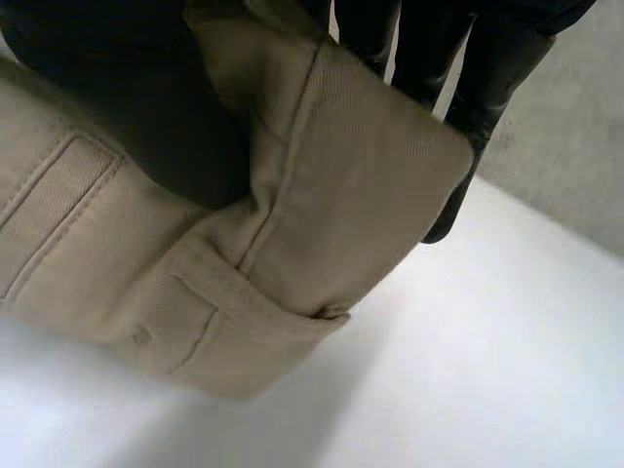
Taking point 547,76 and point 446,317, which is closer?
point 446,317

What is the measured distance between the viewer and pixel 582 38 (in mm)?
542

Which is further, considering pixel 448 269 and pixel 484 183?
pixel 484 183

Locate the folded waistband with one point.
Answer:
(323, 204)

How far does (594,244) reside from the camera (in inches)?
23.86

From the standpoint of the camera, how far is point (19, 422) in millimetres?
276

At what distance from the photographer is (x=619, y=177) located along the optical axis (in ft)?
1.875

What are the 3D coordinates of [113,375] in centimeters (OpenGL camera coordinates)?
(-15.9, -11.8, -31.1)

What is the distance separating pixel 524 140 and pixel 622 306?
28.0cm

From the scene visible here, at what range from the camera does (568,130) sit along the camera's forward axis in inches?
23.00

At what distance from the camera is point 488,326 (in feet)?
1.405

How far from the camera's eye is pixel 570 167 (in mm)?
598

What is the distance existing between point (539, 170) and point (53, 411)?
2.302 ft

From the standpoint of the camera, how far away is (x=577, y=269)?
544 millimetres

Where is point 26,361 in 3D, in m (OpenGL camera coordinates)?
(-0.224, -0.104, -0.302)

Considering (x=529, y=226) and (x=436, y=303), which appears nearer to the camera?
(x=436, y=303)

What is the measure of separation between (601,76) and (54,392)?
0.749 m
